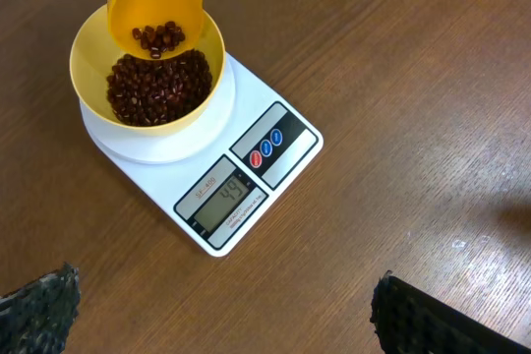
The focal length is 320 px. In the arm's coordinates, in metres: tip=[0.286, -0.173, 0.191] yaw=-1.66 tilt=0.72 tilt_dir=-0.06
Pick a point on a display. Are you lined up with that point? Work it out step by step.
Display: pixel (229, 193)
Where the gripper would land if lowered straight down: (235, 273)
Offset right in the image ≈ -0.005 m
Offset up in the image ≈ 0.070 m
Image right, in the arm's axes = (cos(yaw), sin(yaw)) = (cos(-1.66), sin(-1.66)) = (-0.089, -0.996)
Image up, in the arm's axes = (-sin(yaw), cos(yaw)) = (0.996, -0.089)
Move = offset right · image right + offset up · image up = -0.005 · (-0.089, -0.996) + 0.070 · (0.996, -0.089) = (0.070, -0.001) m
Goal = tip + move = (0.286, -0.173) + (0.070, -0.001) = (0.356, -0.174) m
Length of the move = √(0.070² + (-0.001)²) = 0.070 m
Lined up (within 0.02 m)? 0.070 ≥ 0.02, so no
